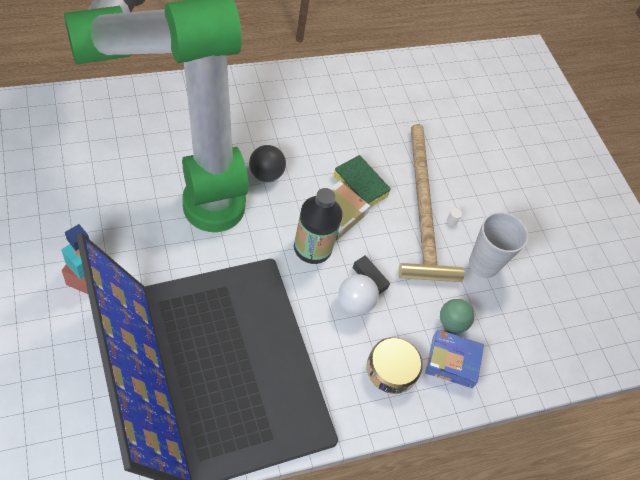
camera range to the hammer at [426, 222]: 1.3 meters
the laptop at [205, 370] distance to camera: 1.1 meters
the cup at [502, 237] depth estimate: 1.3 meters
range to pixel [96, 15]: 1.2 meters
